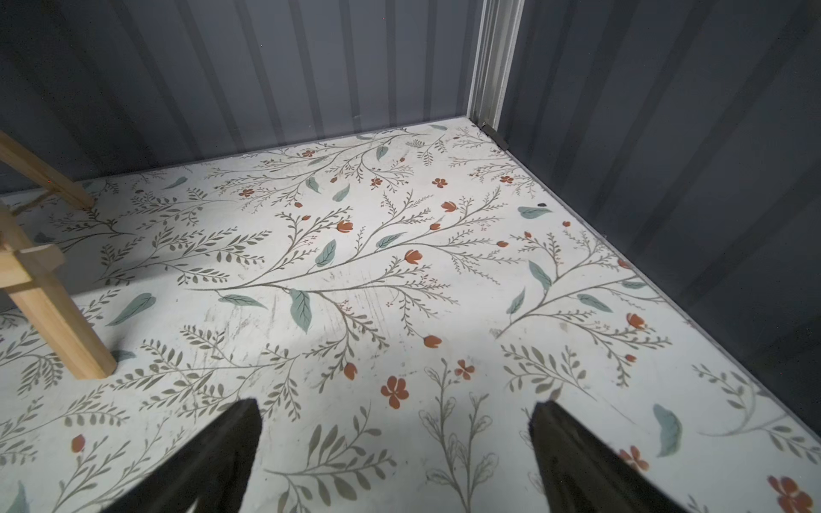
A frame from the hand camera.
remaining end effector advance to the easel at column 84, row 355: 6.5 cm
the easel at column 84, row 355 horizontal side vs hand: left
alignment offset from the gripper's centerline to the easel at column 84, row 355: 19.2 cm to the left; 4.2 cm down
